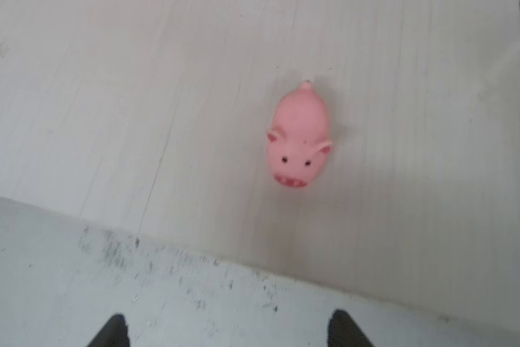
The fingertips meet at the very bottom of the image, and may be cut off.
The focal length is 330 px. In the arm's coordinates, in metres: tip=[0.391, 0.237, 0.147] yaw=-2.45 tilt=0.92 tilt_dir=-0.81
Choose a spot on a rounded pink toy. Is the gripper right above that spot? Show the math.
Rounded pink toy: pixel (299, 135)
Going straight down, the gripper lands at: (243, 326)
Error right in the picture ≈ 0.034 m
Error up in the picture ≈ 0.080 m
Picture right, in the arm's axes = (cos(yaw), sin(yaw)) = (cos(-2.45), sin(-2.45)) = (-0.770, -0.638)
Picture up, in the arm's axes = (-sin(yaw), cos(yaw)) = (0.638, -0.770)
Move = error right × picture right + error up × picture up = 0.034 × (-0.770, -0.638) + 0.080 × (0.638, -0.770) = (0.025, -0.083) m
Target = tip + move = (0.391, 0.237) + (0.025, -0.083) = (0.416, 0.154) m
Distance to move = √(0.025² + (-0.083)²) = 0.087 m
Lined up (within 0.02 m)? 0.087 ≥ 0.02, so no
